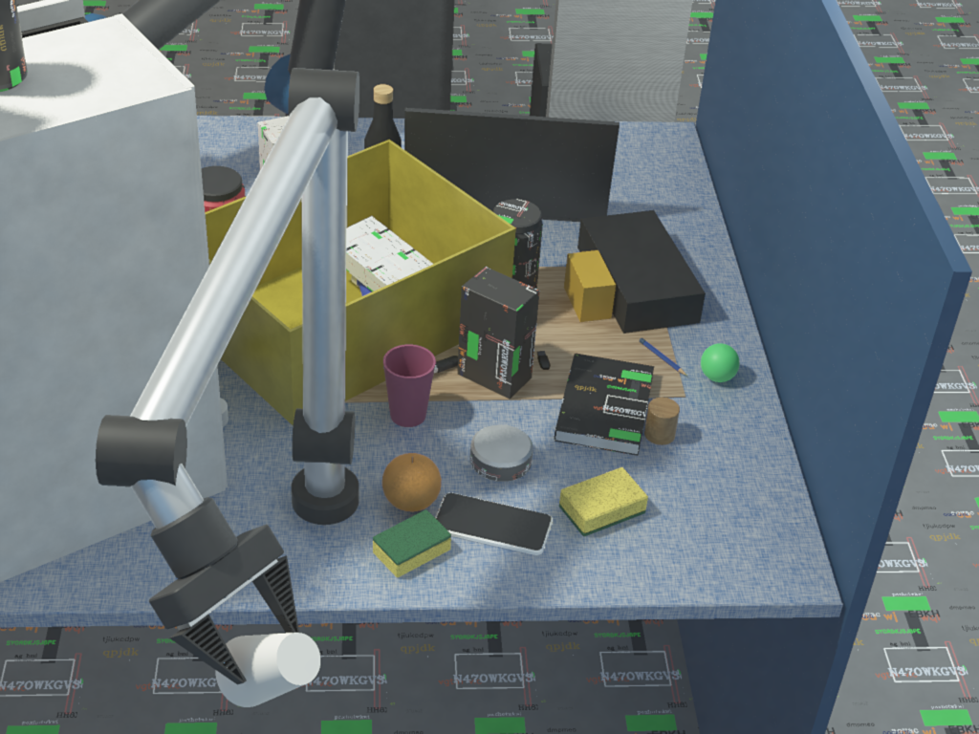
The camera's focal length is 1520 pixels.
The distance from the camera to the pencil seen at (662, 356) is 2.28 metres.
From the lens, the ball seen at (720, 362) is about 2.21 metres away.
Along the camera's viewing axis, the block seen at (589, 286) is 2.30 metres out.
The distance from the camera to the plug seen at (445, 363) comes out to 2.23 metres.
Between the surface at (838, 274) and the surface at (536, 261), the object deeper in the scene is the surface at (536, 261).
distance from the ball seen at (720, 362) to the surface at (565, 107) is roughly 1.35 metres
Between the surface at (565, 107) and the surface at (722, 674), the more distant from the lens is the surface at (565, 107).
